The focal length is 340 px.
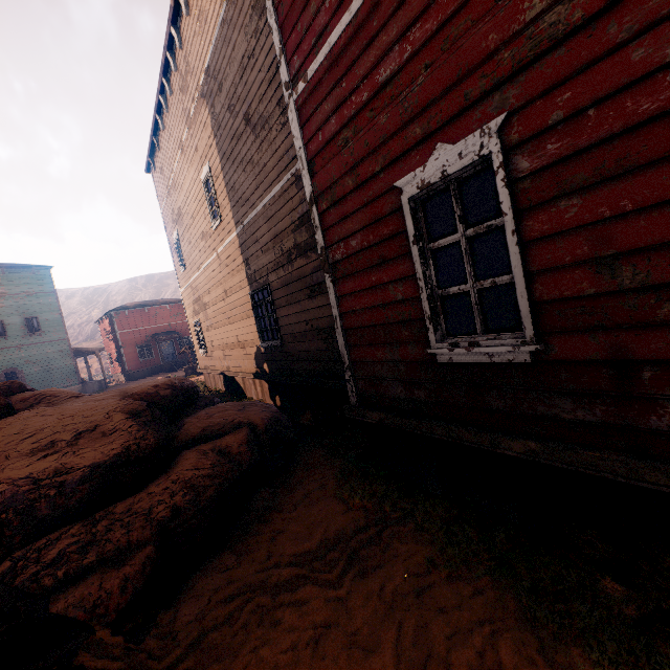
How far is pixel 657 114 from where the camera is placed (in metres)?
1.70

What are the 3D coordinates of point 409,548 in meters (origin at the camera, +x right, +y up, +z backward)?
(0.70, -1.99, -3.13)

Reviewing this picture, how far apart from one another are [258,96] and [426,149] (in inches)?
217

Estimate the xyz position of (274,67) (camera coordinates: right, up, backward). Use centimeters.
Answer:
(-107, 478, -598)

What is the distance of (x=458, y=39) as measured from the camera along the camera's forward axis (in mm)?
2430

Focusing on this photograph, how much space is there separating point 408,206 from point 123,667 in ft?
13.6

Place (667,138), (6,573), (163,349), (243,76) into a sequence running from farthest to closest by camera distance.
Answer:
(163,349), (243,76), (6,573), (667,138)

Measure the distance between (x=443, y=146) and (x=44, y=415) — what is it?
620 cm

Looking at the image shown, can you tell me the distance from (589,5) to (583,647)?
367cm

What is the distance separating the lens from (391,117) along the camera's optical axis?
303 cm

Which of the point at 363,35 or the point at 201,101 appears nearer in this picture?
the point at 363,35

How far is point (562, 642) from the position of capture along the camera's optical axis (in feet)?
6.79

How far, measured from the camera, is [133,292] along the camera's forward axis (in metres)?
79.4

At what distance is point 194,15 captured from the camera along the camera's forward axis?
27.4ft

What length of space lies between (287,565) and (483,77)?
441cm

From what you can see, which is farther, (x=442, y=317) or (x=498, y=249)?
(x=498, y=249)

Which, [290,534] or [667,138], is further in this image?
[290,534]

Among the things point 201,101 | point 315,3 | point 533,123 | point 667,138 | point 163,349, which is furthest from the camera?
point 163,349

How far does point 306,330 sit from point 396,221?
4.12 m

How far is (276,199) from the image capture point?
693 cm

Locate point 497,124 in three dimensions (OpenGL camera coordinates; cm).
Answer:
(112, 145, -230)

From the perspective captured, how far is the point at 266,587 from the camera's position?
3053mm

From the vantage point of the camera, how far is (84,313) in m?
72.8
